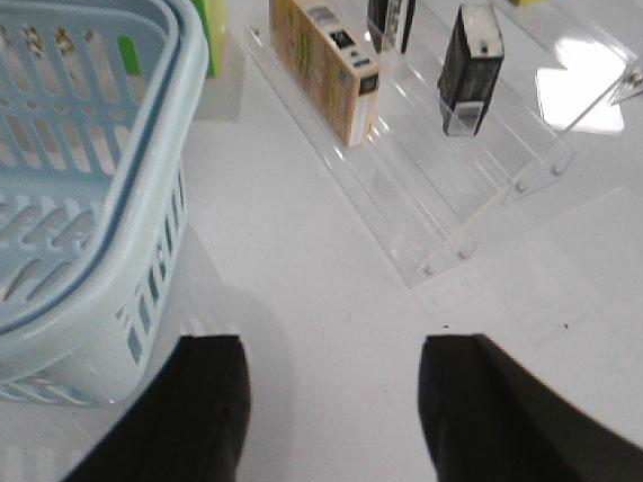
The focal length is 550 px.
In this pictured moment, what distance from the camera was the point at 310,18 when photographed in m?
0.45

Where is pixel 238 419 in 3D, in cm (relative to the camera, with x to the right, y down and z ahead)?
(-1.6, 3.4, 10.6)

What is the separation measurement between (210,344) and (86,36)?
0.942 feet

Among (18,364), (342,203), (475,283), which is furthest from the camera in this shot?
(342,203)

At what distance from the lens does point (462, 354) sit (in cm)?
11.1

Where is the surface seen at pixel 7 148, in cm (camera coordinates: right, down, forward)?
(-24.0, -7.1, 42.6)

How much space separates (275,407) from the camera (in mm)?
370

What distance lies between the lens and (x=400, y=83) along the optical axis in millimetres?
538

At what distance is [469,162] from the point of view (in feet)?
1.61

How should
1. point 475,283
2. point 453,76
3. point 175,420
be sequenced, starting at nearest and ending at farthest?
point 175,420 < point 453,76 < point 475,283

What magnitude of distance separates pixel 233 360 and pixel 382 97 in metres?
0.45

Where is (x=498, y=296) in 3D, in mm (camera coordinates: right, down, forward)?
(133, 42, 420)

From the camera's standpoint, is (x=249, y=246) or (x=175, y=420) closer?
(x=175, y=420)

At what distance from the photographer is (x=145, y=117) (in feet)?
0.82

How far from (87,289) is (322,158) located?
1.013ft

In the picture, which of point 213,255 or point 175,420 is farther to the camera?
point 213,255

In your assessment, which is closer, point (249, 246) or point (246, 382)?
point (246, 382)

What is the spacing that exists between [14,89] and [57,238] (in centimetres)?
11.2

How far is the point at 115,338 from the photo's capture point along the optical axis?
282mm

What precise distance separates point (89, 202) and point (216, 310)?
0.454ft

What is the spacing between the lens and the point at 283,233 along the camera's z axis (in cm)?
44.0

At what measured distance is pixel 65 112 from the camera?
0.38m

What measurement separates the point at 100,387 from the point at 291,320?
0.14m
